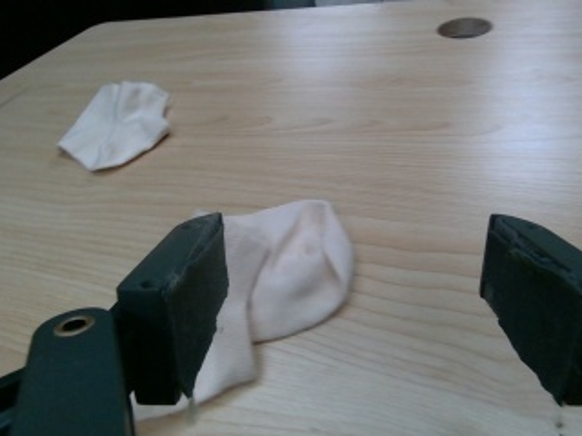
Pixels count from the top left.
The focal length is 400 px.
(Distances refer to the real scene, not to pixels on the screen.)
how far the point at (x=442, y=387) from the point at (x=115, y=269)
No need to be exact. 0.18 metres
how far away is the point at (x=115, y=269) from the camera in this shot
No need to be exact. 0.24 metres
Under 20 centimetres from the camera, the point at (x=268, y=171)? no
